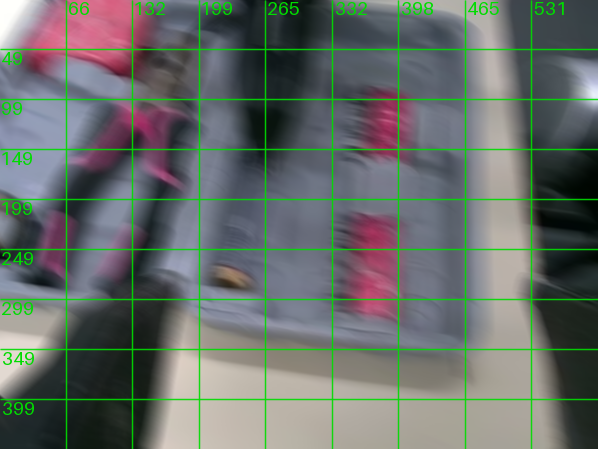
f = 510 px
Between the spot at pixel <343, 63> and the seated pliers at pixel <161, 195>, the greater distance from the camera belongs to the spot at pixel <343, 63>.
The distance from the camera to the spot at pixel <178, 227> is 0.215 meters.
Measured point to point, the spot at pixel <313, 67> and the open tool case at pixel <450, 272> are 0.130 meters apart.
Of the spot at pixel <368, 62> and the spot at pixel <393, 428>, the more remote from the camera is the spot at pixel <368, 62>.
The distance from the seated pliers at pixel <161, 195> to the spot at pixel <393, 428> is 0.137 meters.
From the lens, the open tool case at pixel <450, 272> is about 0.214 meters away.
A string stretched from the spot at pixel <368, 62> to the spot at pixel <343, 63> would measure 0.023 meters.
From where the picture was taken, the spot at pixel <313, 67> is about 0.271 meters away.
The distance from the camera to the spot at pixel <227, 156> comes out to 0.232 meters.
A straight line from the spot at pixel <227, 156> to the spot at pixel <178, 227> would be 0.040 meters long.
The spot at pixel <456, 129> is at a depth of 0.243 meters.
